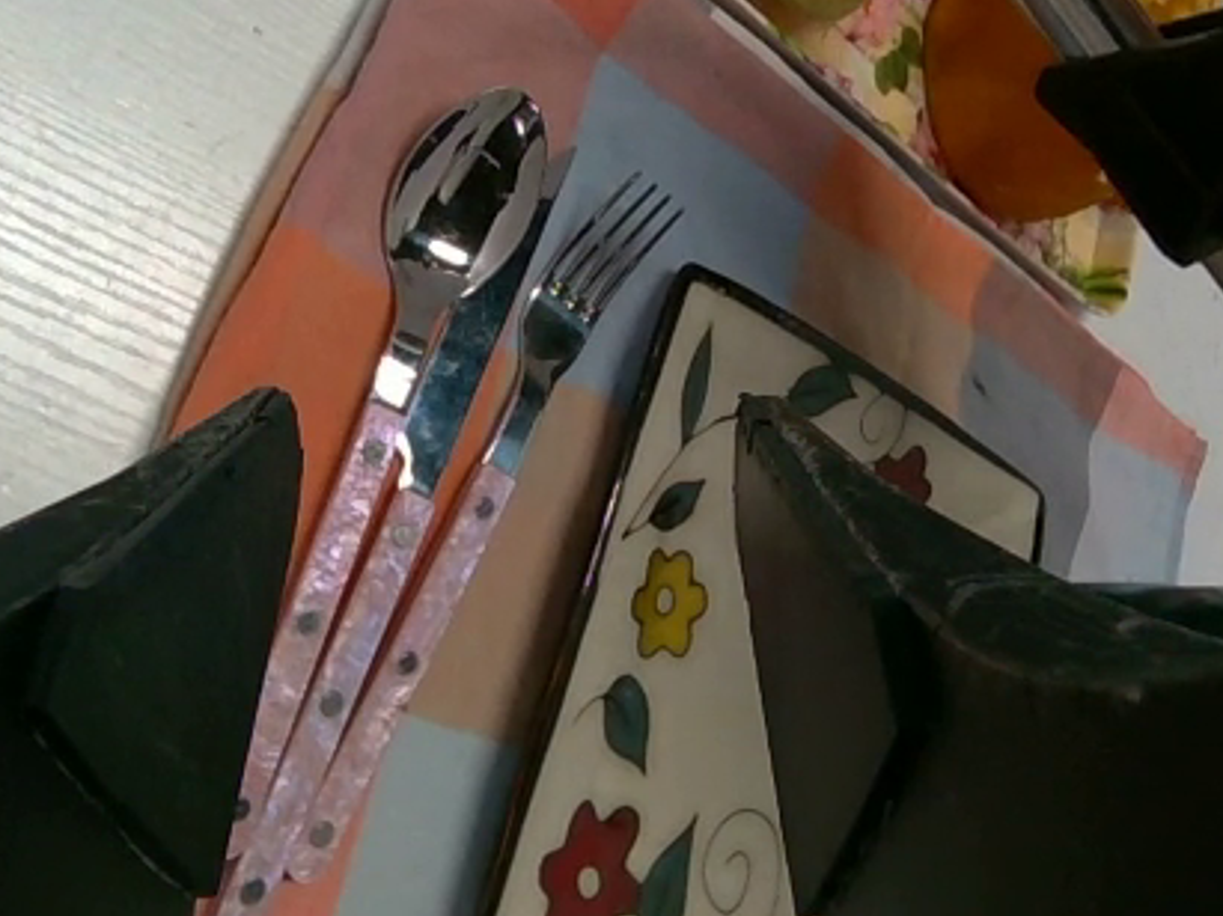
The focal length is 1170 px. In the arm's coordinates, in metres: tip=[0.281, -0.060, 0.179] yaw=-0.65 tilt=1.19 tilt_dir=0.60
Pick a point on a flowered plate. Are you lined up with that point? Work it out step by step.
Flowered plate: at (641, 878)
Spot straight below the gripper: (104, 460)
Gap right in the picture ≈ 0.160 m
Gap up in the picture ≈ -0.117 m
Picture right, in the arm's axes = (cos(yaw), sin(yaw)) = (cos(-0.65), sin(-0.65)) = (0.796, -0.605)
Picture up, in the arm's axes = (-sin(yaw), cos(yaw)) = (0.605, 0.796)
Move = gap right · picture right + gap up · picture up = 0.160 · (0.796, -0.605) + (-0.117) · (0.605, 0.796) = (0.057, -0.190) m
Goal = tip + move = (0.281, -0.060) + (0.057, -0.190) = (0.338, -0.250) m
Distance to move = √(0.057² + (-0.190)²) = 0.198 m
Lined up (within 0.02 m)? 0.198 ≥ 0.02, so no
